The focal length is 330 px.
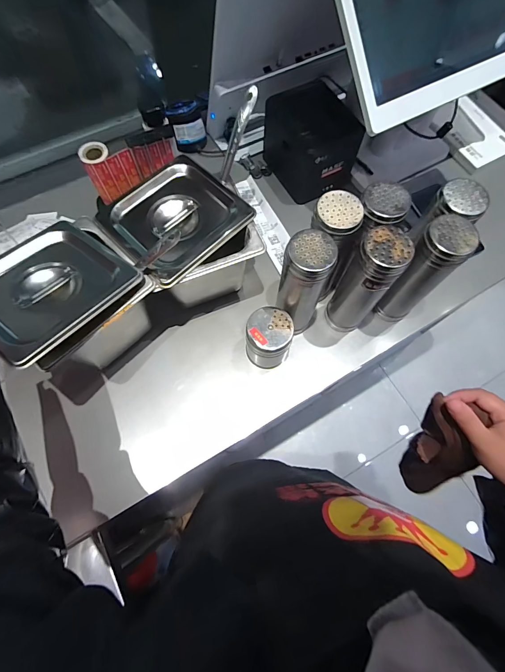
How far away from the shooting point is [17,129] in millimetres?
714

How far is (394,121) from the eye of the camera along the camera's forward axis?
0.503m

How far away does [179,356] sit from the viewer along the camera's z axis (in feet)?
1.829

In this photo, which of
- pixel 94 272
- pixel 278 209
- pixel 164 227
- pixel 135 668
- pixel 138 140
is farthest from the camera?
pixel 278 209

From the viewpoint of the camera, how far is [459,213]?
42.4cm

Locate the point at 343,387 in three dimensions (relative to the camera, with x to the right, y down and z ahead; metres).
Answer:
(0.378, 0.216, 1.389)

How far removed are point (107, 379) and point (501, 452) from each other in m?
0.528

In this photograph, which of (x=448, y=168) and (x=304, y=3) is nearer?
(x=304, y=3)

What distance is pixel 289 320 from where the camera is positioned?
0.475 metres

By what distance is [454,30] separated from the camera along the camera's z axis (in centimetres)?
49.6

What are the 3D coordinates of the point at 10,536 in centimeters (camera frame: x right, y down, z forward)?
(-19.7, 16.4, 27.3)

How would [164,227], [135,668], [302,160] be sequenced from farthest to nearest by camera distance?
[302,160], [164,227], [135,668]

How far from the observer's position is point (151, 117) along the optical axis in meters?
0.536

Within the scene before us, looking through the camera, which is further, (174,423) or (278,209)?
(278,209)

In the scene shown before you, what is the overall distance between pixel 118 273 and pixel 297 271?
0.221 metres

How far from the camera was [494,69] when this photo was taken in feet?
1.824

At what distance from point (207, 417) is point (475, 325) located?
1.453m

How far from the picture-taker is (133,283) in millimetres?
422

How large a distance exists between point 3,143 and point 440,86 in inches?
33.02

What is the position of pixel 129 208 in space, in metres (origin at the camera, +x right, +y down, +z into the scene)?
(-0.175, -0.180, 0.473)

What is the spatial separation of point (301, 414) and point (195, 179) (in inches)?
40.12

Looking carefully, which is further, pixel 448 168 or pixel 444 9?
pixel 448 168

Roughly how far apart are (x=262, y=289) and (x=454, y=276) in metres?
0.863
